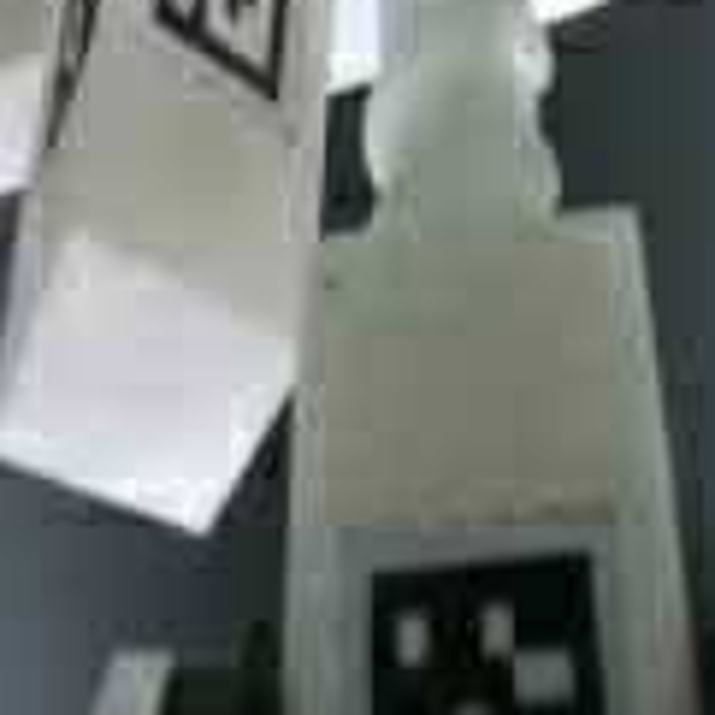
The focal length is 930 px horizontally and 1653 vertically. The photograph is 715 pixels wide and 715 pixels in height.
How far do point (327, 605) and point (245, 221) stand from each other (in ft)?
0.211

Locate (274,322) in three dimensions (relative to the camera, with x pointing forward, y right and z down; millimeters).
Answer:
(138, -12, -3)

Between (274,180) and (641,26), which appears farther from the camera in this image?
(641,26)

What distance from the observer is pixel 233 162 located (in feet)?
0.452

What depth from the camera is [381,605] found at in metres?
0.077

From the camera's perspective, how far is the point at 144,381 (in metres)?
0.140

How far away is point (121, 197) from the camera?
0.128 meters

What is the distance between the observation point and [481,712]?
74mm

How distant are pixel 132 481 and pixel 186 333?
0.024 metres

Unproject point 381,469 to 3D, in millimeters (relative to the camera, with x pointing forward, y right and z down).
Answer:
(81, 2, 5)

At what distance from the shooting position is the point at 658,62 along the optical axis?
24.4cm

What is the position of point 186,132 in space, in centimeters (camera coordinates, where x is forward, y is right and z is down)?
(13.5, -2.4, -1.8)

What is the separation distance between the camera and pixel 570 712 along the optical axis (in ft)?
0.241

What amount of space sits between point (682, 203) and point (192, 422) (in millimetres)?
181

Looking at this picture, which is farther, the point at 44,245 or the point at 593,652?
the point at 44,245

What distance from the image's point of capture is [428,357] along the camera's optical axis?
8.4cm

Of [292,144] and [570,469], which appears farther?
[292,144]

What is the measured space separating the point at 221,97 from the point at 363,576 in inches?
2.81

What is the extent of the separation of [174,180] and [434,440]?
0.063 meters

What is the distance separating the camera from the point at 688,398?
32.6 cm

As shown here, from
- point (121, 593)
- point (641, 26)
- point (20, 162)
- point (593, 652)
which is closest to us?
point (593, 652)

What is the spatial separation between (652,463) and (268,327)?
0.226ft

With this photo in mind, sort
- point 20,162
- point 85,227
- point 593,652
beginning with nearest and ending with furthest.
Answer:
1. point 593,652
2. point 85,227
3. point 20,162
